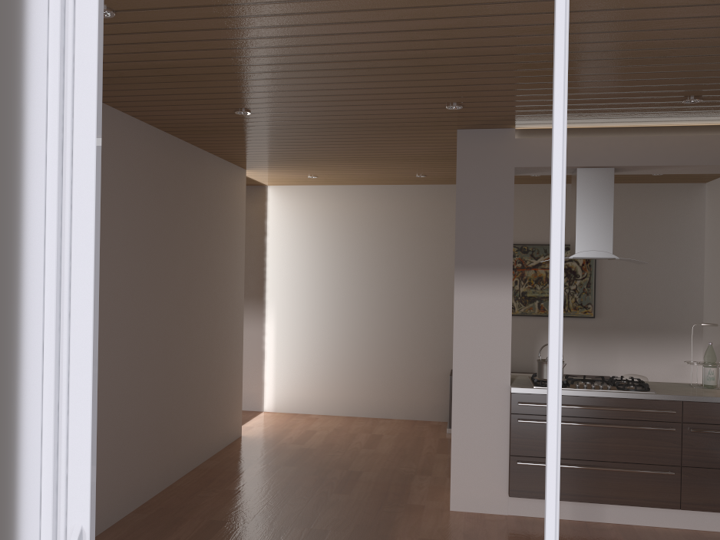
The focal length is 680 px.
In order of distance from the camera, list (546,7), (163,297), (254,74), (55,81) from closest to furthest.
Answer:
1. (55,81)
2. (546,7)
3. (254,74)
4. (163,297)

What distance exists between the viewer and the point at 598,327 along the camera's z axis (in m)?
7.48

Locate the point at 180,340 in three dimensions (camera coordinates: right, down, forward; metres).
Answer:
(-1.43, 0.57, 5.39)

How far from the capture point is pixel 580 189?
15.6 ft

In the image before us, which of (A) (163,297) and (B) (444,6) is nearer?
(B) (444,6)

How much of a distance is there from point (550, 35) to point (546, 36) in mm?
20

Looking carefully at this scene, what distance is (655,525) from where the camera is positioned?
459cm

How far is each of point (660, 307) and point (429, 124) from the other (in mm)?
4099

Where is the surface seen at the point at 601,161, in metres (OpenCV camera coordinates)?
(1.64, -0.74, 4.67)

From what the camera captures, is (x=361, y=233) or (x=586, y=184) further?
(x=361, y=233)

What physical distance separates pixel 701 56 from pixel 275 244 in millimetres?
5584

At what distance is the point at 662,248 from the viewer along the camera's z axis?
738 centimetres

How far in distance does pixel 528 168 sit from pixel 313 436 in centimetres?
361

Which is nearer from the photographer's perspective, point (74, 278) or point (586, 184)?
point (74, 278)

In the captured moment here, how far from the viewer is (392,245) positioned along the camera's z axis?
786 cm

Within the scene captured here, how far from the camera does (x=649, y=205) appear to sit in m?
7.41

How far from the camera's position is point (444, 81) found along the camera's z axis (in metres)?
3.65

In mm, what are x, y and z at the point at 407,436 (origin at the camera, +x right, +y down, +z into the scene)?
(487, 1717, 7023)

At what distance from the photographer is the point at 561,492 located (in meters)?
4.62

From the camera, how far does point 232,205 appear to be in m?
6.52

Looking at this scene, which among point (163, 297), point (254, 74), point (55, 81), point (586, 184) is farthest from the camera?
point (163, 297)

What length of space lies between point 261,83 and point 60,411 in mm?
2543

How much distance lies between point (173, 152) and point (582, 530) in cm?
397
